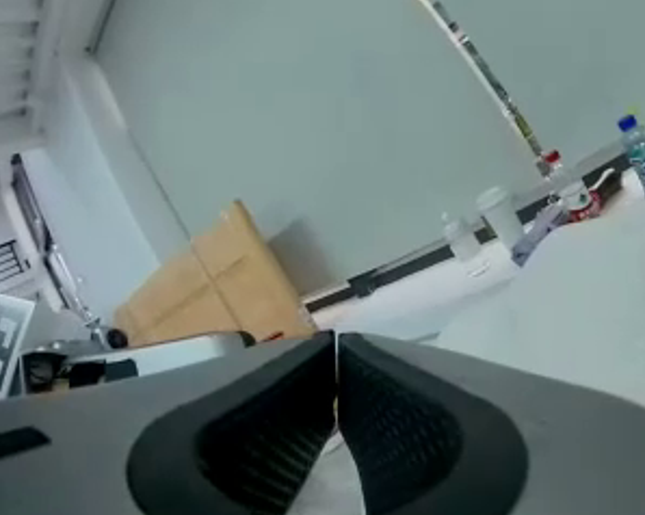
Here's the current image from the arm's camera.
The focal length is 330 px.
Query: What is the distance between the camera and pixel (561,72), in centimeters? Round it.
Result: 69 centimeters
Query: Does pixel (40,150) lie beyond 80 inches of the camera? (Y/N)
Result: Y
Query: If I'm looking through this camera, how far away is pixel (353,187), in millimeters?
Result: 1224 millimeters
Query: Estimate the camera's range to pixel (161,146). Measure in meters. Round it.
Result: 1.76 meters
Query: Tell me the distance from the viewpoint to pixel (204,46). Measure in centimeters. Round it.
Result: 126 centimeters
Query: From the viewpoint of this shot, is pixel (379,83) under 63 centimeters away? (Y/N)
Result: N
